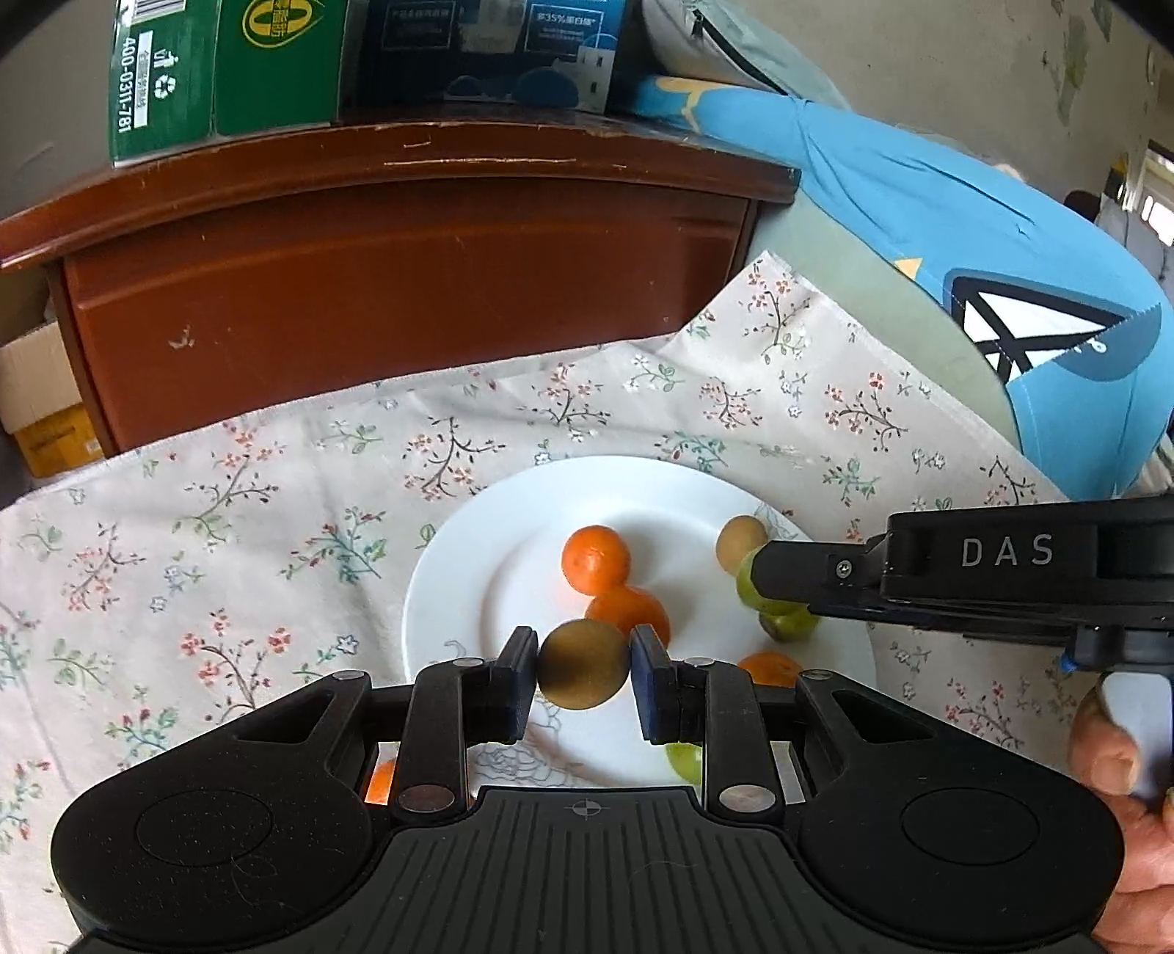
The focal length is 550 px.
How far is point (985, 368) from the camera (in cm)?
25.4
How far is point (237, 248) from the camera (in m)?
0.207
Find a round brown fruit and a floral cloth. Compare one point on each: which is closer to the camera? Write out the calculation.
Round brown fruit: at (585, 660), depth: about 14.0 cm
Floral cloth: at (193, 577), depth: about 20.9 cm
Compare the depths: 14.0 < 20.9
Closer: round brown fruit
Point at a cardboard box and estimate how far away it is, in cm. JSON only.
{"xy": [467, 51], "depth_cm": 35.9}
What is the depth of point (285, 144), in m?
0.175
